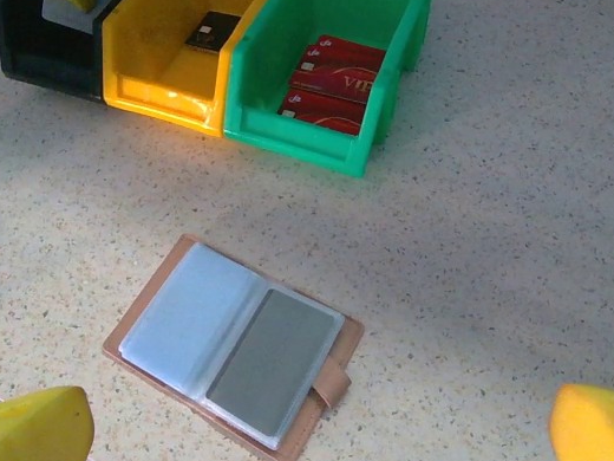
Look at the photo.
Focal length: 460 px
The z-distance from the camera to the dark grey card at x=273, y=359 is 30.4 centimeters.
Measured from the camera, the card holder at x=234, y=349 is 31.2 centimeters away.
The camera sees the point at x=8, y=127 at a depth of 44.8 centimeters.
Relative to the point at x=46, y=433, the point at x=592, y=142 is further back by 29.5 centimeters.
